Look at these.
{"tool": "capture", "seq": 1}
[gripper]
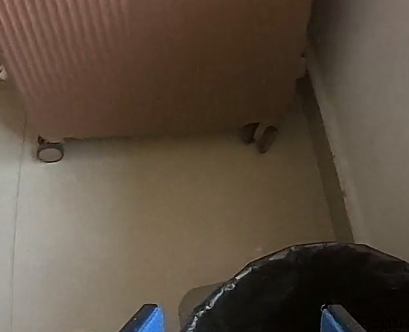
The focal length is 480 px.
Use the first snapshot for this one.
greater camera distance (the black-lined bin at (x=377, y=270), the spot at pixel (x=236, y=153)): the spot at pixel (x=236, y=153)
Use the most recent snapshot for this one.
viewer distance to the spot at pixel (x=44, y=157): 93cm
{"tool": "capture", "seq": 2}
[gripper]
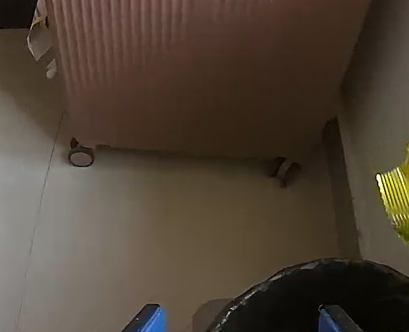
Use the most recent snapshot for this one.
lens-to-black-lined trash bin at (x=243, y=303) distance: 43cm
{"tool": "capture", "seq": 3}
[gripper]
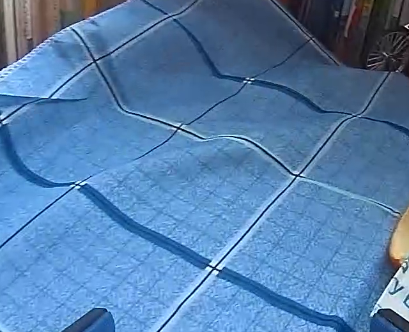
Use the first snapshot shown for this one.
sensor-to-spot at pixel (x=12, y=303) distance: 79cm
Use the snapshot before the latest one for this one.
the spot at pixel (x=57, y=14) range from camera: 68cm
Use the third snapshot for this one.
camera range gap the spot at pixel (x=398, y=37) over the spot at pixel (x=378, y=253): 18cm
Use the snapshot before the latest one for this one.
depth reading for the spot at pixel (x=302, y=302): 48cm
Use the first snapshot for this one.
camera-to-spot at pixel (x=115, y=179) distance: 91cm
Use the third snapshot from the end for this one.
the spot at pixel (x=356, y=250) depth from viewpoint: 42cm
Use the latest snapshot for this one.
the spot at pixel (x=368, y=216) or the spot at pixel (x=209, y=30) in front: the spot at pixel (x=368, y=216)
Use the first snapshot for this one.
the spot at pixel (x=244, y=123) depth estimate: 89cm
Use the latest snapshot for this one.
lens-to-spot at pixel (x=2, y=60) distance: 44cm
